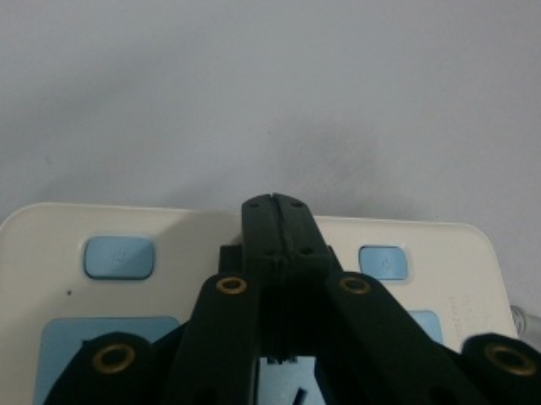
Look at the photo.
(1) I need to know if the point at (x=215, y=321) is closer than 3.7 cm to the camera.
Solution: No.
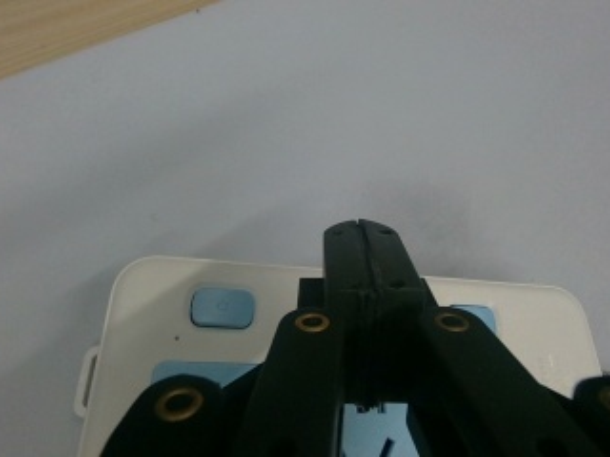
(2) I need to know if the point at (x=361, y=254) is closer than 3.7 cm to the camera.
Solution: No.
